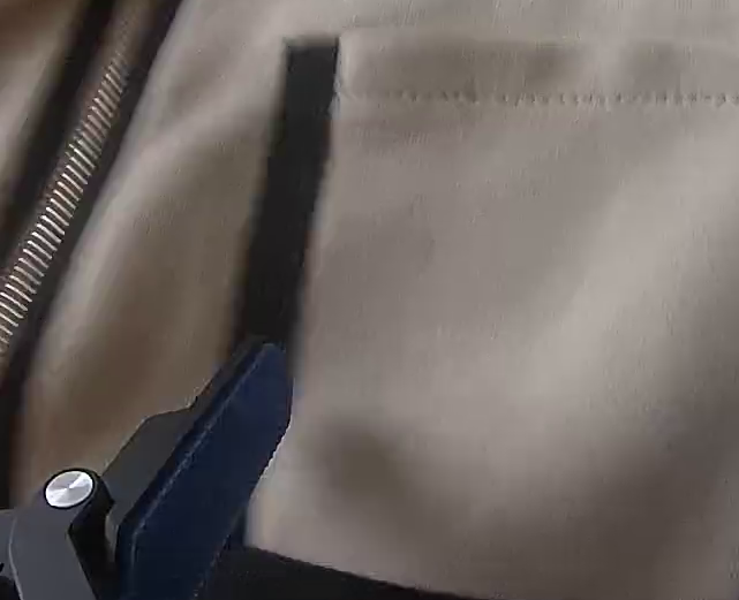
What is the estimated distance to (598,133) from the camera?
0.400 ft

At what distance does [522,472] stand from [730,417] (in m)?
0.033

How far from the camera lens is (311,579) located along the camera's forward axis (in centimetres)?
11.7

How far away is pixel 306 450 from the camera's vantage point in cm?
12.1

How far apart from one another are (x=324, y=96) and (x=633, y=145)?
0.065 m

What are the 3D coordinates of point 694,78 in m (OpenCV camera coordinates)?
(0.059, -0.040, 0.116)

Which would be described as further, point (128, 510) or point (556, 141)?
point (556, 141)

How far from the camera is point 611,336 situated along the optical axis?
10.7 cm

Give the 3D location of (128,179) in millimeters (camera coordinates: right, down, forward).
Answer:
(-57, -25, 157)

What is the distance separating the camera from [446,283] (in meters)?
0.123

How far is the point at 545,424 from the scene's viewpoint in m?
0.108

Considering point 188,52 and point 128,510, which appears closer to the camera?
point 128,510

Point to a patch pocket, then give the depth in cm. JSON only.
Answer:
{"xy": [557, 305], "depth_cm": 11.3}

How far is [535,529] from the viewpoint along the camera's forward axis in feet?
0.350

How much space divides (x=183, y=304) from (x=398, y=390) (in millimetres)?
51

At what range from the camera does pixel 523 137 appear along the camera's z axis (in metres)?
0.128

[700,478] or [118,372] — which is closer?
[700,478]

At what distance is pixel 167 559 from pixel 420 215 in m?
0.077
